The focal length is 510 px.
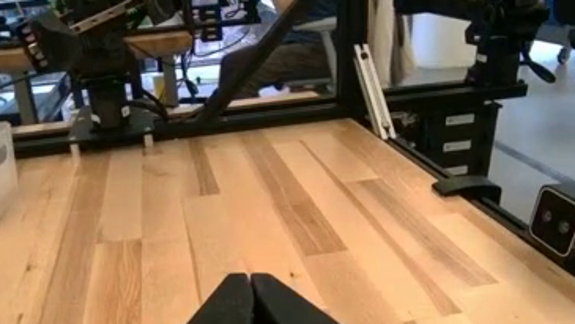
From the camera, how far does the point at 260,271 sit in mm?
417

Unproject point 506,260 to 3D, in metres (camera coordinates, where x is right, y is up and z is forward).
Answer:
(0.171, -0.079, 0.429)

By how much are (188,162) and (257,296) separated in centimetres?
58.3

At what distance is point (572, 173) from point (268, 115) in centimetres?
241.7

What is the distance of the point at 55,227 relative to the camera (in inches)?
19.56

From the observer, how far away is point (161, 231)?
48.2cm

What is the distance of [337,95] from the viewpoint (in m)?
0.81

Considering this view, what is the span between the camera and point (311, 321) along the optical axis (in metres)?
0.08

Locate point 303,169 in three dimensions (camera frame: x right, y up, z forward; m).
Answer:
(0.016, -0.009, 0.627)

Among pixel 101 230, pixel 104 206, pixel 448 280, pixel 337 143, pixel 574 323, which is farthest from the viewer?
pixel 337 143

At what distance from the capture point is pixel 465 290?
390 mm

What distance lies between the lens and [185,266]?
422 millimetres

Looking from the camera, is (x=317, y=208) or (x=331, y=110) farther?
(x=331, y=110)

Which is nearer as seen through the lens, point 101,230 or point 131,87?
point 101,230

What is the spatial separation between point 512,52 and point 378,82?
9.01 inches

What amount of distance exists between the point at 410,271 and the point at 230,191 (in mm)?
230

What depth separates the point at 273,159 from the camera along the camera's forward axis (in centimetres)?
66.0

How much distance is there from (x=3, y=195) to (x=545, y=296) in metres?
0.54

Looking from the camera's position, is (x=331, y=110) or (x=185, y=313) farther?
(x=331, y=110)

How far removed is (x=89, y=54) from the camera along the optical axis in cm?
66.1

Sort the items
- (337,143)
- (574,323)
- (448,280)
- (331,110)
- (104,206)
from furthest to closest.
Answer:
(331,110) > (337,143) > (104,206) > (448,280) > (574,323)

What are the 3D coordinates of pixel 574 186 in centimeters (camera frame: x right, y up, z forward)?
(21.4, -2.0, 42.2)

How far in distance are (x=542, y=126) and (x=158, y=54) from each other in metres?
2.50
